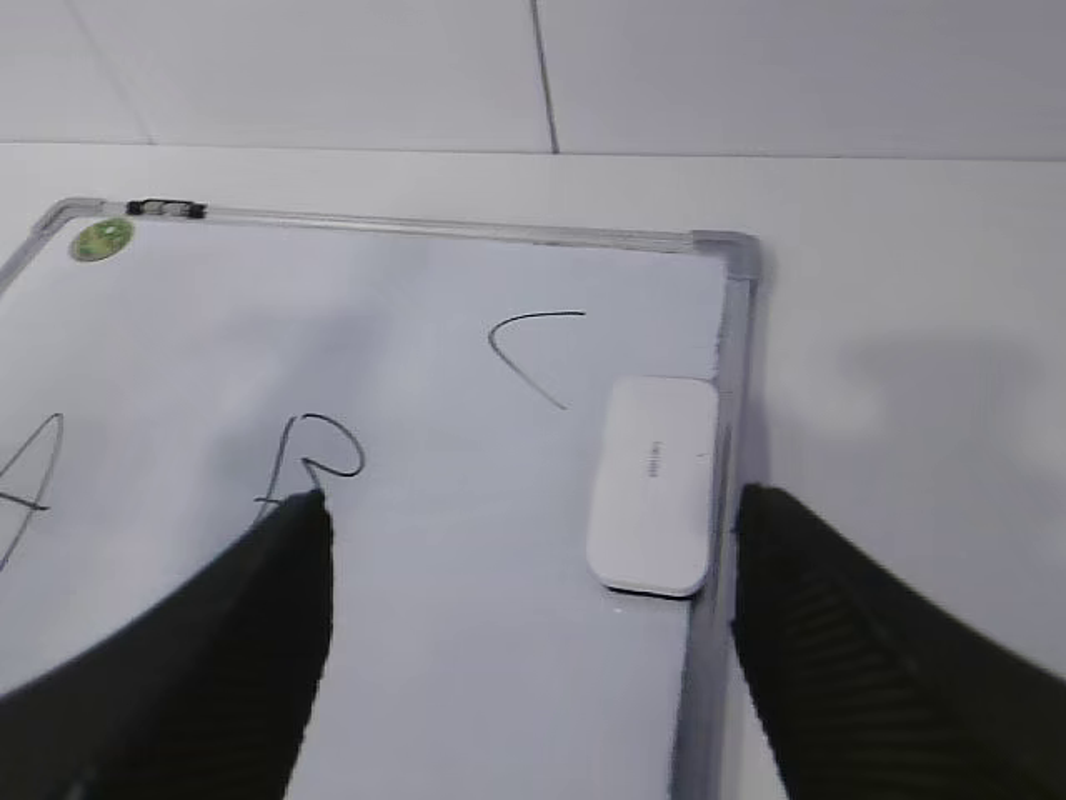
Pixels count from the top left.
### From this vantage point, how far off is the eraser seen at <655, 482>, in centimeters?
Seen from the camera, the eraser seen at <655, 482> lies at a depth of 43.1cm.

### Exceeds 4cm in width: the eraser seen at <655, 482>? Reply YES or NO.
YES.

